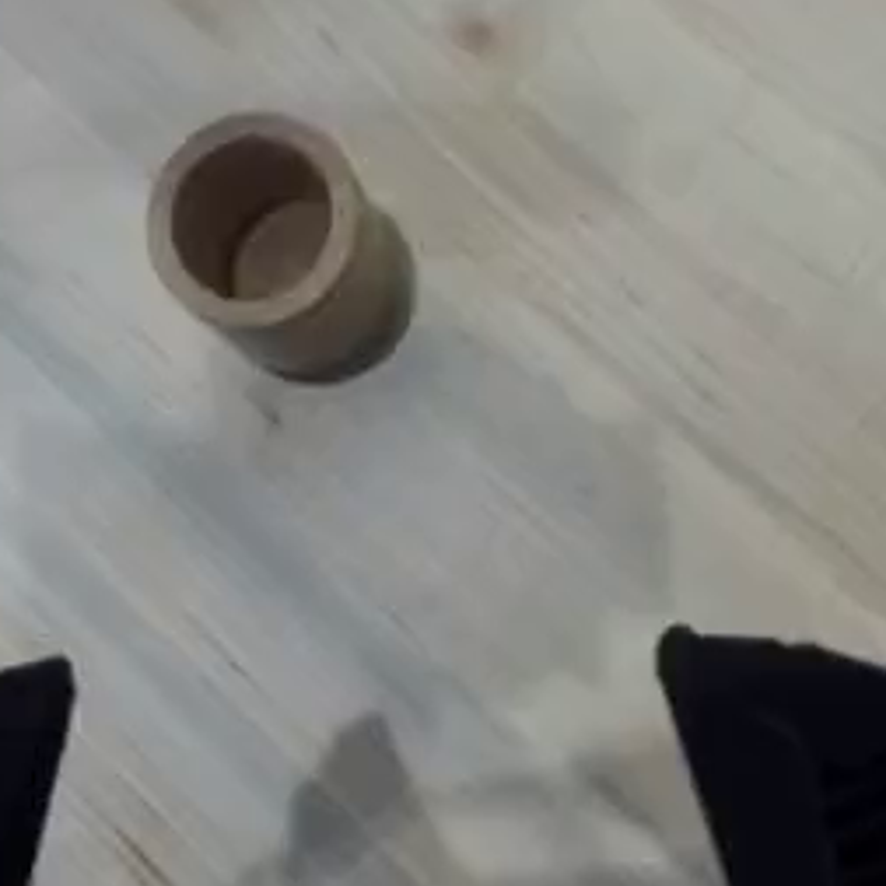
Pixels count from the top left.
Width-wise, the short brown cylindrical cup comes in at 5 cm.
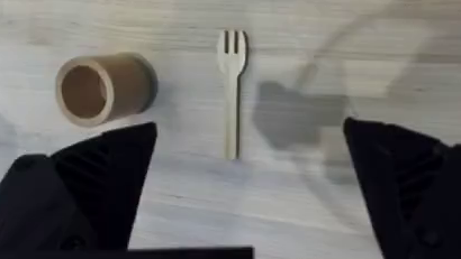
Width-wise, the brown cylindrical container comes in at 5 cm.
